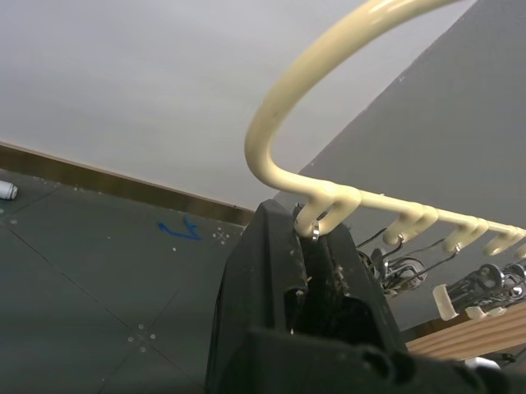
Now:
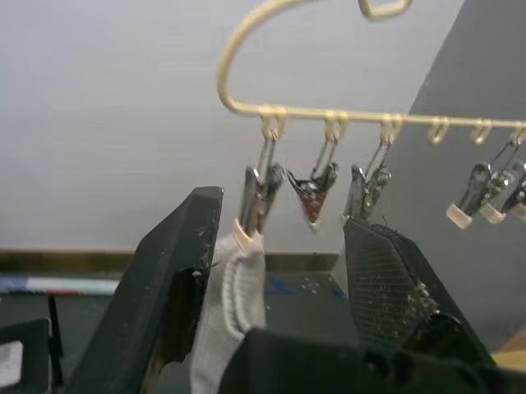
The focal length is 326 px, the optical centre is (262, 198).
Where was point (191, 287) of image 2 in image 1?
on the gripper
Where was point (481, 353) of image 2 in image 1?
on the gripper
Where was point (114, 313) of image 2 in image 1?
on the gripper
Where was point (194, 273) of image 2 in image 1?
on the gripper
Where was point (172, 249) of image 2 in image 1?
on the gripper
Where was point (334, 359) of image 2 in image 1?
on the gripper
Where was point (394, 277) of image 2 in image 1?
on the gripper
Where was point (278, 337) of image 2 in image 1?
on the gripper
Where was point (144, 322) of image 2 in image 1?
on the gripper
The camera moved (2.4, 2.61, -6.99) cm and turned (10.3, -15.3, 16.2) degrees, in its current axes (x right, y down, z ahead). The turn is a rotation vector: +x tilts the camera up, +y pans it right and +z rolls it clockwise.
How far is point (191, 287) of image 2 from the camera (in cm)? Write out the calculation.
Match in image 1: it moves with the camera, so can't triangulate
Depth ≈ 6.8 cm
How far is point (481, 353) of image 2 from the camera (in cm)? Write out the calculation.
Match in image 1: it moves with the camera, so can't triangulate
Depth ≈ 6.4 cm
